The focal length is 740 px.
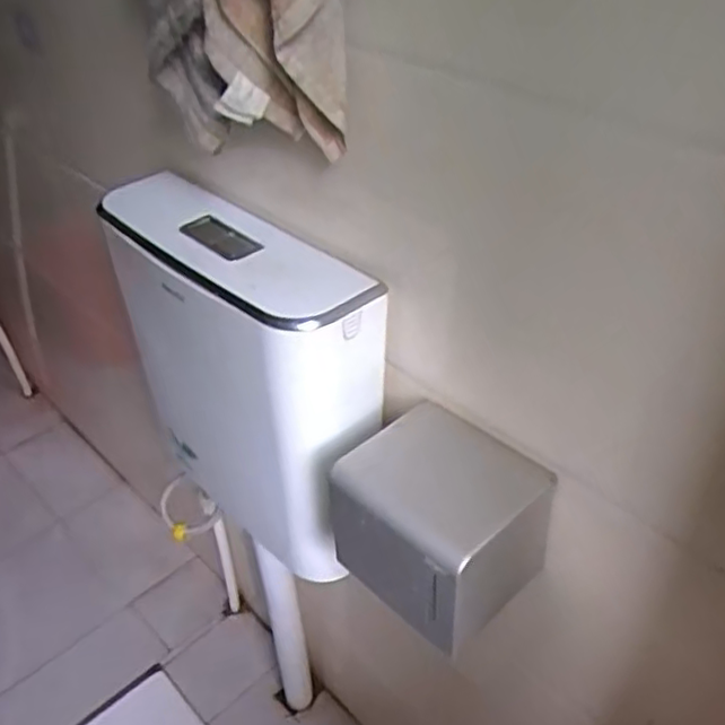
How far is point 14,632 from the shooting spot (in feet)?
4.492

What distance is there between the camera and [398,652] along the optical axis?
1.128 meters

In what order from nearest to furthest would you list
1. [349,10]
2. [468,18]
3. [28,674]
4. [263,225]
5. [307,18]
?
1. [307,18]
2. [349,10]
3. [468,18]
4. [263,225]
5. [28,674]

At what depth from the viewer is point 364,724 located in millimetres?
1199

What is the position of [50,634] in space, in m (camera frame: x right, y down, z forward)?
(-0.575, 0.500, 1.366)

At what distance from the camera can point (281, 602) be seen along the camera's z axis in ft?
3.828

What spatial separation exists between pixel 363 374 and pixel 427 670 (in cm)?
63.8

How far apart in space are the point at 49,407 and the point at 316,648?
104.1cm

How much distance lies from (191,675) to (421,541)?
0.897 meters

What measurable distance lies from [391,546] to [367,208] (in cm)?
32.6

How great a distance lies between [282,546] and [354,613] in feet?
1.158

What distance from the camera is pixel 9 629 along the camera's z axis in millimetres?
1373

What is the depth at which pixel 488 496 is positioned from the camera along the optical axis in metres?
0.591

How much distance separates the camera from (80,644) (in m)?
1.352

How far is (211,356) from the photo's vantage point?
0.756 m

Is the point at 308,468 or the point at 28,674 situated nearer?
the point at 308,468

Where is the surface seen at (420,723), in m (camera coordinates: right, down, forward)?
(0.089, 0.553, 1.137)

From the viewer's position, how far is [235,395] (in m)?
0.774

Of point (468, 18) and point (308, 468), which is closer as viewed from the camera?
point (468, 18)

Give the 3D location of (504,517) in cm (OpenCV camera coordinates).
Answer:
(11.1, 12.1, 58.0)

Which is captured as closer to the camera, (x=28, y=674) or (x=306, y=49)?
(x=306, y=49)

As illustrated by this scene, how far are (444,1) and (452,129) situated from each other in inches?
4.84

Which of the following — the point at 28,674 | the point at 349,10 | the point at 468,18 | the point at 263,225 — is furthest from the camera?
the point at 28,674
